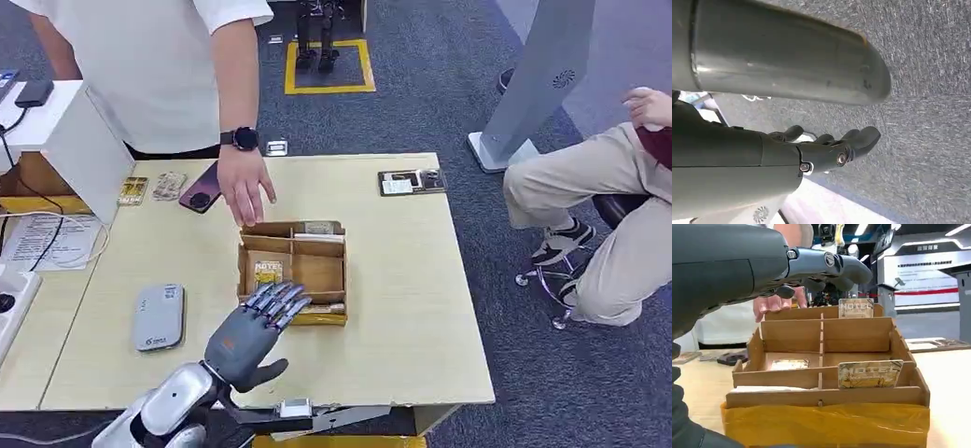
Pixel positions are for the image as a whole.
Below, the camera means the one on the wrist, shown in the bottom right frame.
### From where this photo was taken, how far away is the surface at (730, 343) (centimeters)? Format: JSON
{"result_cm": 66.3}

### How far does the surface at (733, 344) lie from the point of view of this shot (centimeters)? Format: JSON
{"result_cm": 66.4}

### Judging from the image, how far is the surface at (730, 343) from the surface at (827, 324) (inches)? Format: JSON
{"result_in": 18.9}

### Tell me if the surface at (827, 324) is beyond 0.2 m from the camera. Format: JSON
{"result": true}

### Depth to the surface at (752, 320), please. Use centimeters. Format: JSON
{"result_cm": 65.8}

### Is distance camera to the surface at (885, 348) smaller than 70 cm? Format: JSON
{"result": true}

